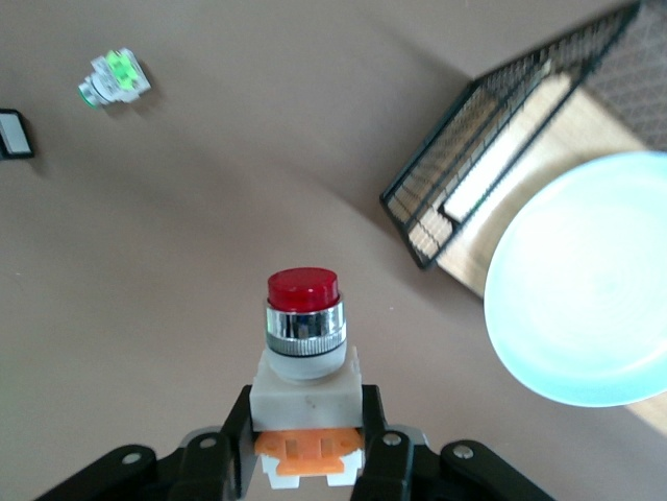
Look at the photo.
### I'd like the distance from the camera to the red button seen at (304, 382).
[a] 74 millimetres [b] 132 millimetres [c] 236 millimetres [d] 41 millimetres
[b]

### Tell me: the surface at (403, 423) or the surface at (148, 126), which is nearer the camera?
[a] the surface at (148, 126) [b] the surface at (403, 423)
[a]

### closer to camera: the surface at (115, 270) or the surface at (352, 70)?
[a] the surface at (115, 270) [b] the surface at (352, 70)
[b]

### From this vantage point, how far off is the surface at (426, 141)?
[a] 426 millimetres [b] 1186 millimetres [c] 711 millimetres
[a]

